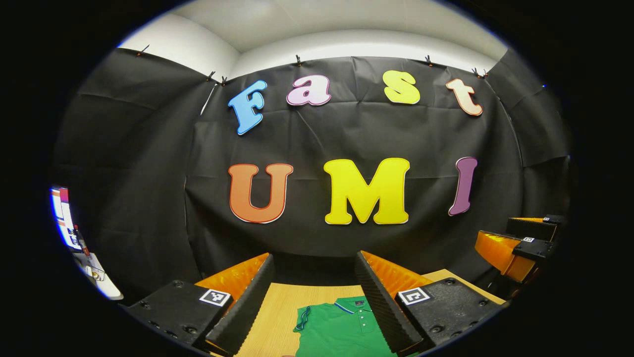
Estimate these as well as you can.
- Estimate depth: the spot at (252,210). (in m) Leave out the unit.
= 0.561
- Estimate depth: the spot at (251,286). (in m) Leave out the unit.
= 0.075
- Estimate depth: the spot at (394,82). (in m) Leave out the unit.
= 0.505
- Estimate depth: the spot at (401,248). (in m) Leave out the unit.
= 0.505
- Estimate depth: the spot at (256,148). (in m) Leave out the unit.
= 0.584
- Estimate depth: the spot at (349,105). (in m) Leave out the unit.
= 0.543
